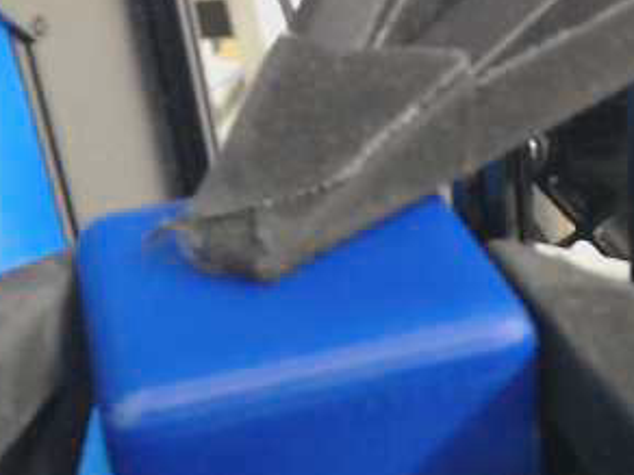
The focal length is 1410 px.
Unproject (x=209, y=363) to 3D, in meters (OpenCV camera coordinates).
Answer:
(-0.009, 0.011, 0.124)

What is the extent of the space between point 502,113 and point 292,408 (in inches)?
2.00

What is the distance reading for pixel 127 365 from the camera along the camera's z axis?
12.5 centimetres

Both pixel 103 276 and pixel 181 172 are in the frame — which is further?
pixel 181 172

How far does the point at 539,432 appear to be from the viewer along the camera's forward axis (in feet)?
0.44

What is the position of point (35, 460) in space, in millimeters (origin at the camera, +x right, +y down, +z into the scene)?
(-28, 22, 139)

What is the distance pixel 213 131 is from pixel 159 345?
2.041ft

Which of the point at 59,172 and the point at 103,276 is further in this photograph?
the point at 59,172

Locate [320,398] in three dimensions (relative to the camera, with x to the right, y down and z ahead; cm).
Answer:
(0.0, 1.4, 12.4)

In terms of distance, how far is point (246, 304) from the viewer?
13.3cm

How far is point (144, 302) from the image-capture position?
0.14 m

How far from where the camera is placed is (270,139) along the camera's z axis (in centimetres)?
15.0

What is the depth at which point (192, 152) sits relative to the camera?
29.29 inches

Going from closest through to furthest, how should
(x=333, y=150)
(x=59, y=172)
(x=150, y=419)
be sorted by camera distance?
(x=150, y=419), (x=333, y=150), (x=59, y=172)

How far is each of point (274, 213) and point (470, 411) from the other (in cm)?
2.8

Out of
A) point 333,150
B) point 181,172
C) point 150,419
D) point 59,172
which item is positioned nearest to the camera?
point 150,419

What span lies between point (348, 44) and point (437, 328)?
50 millimetres

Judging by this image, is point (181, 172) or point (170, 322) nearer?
point (170, 322)

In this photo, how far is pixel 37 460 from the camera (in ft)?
0.46

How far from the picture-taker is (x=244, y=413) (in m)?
0.12

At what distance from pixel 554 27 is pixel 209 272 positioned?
0.05 meters

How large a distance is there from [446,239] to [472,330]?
0.02m

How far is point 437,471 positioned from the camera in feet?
0.43
